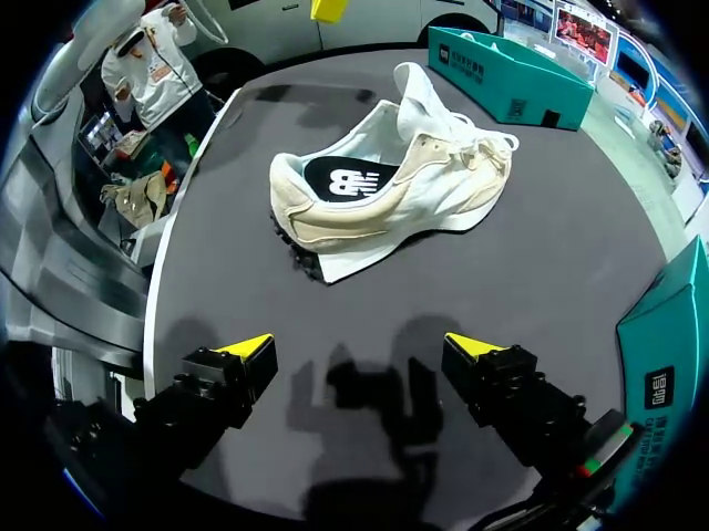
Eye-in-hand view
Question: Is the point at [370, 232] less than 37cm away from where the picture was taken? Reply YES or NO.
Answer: YES

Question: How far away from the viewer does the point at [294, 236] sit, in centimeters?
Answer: 18.3cm

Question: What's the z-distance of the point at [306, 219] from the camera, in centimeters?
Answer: 16.8cm

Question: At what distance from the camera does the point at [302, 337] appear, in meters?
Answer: 0.208m

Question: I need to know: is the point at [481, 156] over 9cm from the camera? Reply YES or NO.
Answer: YES

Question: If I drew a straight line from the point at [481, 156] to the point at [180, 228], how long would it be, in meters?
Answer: 0.443m

